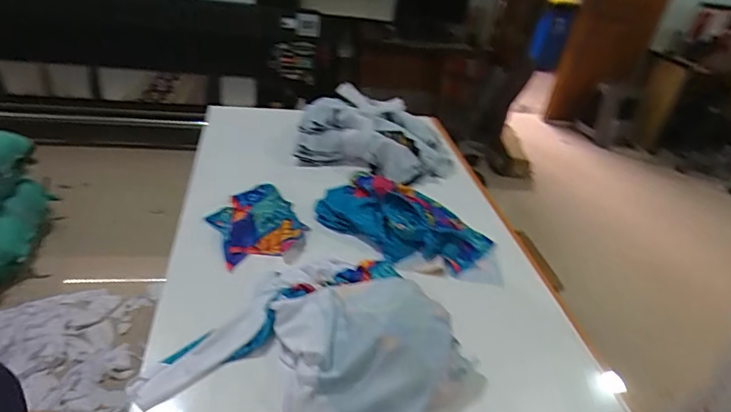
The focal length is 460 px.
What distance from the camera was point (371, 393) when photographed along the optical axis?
0.69m

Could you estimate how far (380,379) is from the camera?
27.33 inches

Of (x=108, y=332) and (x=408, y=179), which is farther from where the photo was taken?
(x=108, y=332)

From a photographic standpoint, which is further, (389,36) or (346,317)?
(389,36)

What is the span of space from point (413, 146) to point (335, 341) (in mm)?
704

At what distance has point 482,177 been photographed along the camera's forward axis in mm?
2888

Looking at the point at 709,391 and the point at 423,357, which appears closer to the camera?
the point at 423,357

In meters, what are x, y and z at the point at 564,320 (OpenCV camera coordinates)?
(0.412, 0.238, 0.960)

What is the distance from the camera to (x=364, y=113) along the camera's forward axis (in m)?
1.31

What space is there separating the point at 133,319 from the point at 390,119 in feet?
4.26

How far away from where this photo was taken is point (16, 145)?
208.5 cm

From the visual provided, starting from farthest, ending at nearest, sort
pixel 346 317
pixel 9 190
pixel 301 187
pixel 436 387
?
1. pixel 9 190
2. pixel 301 187
3. pixel 346 317
4. pixel 436 387

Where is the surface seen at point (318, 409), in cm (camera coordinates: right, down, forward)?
(-7.0, 30.1, 68.6)

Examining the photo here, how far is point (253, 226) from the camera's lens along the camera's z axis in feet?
3.31

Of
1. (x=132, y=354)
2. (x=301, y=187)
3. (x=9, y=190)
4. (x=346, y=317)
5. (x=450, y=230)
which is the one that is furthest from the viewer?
(x=9, y=190)

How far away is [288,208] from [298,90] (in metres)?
1.83

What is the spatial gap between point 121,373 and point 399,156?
1.24m

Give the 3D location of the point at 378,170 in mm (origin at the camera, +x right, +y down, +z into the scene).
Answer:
(36, -96, 1254)

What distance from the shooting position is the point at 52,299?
5.966 feet

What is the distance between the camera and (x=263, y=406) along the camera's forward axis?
0.69m

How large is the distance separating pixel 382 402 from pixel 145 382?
0.36 metres

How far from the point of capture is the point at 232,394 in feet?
2.32

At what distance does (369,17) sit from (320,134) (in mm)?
1081
